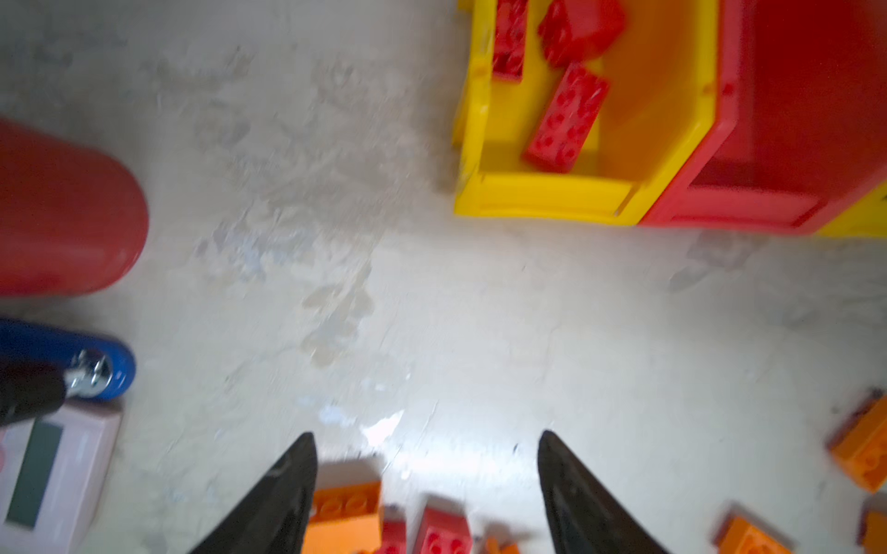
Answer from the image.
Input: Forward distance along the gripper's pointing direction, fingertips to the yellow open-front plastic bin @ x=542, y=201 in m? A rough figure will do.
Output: 0.12 meters.
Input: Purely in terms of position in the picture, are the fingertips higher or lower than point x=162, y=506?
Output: Higher.
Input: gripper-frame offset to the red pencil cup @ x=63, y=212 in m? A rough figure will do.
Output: 0.18 meters left, 0.04 meters up, 0.09 meters forward.
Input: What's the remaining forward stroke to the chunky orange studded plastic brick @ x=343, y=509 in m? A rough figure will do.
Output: 0.05 meters.
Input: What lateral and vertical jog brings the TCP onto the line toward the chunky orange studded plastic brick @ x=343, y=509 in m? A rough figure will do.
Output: 0.05 meters left, 0.13 meters down.
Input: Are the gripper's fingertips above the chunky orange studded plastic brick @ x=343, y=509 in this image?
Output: Yes.
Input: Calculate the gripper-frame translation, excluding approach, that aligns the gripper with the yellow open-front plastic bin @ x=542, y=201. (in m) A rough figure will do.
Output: 0.07 meters right, 0.04 meters up.
